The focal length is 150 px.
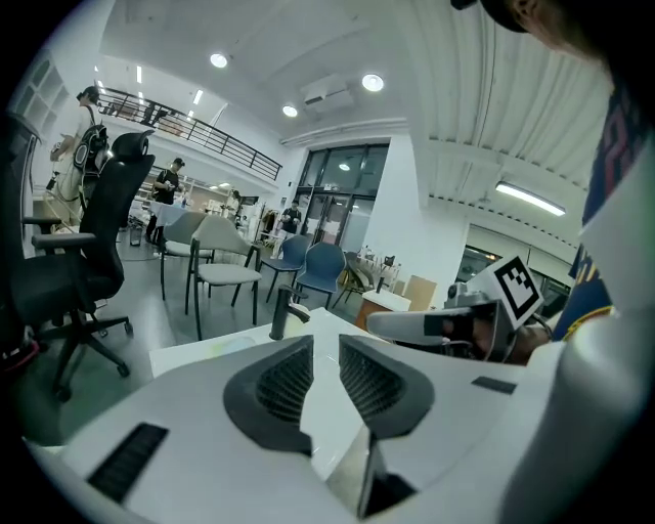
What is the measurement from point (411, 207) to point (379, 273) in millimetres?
1859

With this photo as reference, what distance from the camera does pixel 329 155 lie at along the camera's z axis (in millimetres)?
5164

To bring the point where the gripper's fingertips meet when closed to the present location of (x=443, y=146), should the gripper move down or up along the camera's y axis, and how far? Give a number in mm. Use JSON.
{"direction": "up", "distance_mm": 1571}

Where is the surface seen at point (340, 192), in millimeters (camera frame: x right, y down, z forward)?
(431, -2202, 4731)

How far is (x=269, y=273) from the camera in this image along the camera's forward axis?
8.737 ft

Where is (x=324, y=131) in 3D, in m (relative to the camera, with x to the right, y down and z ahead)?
(-0.068, -4.433, 4.364)

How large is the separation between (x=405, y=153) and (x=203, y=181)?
21.517ft

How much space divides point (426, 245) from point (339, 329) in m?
3.498

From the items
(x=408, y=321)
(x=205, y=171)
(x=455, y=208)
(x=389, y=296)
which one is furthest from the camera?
(x=205, y=171)

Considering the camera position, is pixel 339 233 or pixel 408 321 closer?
pixel 408 321

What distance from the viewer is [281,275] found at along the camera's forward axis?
107.54 inches

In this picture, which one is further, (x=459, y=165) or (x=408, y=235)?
(x=408, y=235)

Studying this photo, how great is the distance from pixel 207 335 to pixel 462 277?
4505 millimetres

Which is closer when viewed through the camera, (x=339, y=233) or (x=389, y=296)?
(x=389, y=296)

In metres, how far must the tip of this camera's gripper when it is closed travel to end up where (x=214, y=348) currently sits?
0.387

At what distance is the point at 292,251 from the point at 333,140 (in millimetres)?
4877

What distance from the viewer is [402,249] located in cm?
351.4

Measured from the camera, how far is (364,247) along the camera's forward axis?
383.3cm

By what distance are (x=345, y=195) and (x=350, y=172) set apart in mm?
891

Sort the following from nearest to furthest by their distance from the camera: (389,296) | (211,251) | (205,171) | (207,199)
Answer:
(211,251) → (389,296) → (205,171) → (207,199)

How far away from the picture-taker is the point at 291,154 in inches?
226.35

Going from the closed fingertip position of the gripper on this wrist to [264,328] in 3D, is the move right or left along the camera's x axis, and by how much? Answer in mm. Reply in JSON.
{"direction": "left", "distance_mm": 215}

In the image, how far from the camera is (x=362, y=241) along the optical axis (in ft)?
14.433

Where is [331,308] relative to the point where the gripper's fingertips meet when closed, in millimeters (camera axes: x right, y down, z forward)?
(48, 590, 1915)

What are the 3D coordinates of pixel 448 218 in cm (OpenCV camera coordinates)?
(281.2, -98.3, 295.8)

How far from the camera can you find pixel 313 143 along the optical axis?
5020 millimetres

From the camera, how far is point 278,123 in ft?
15.050
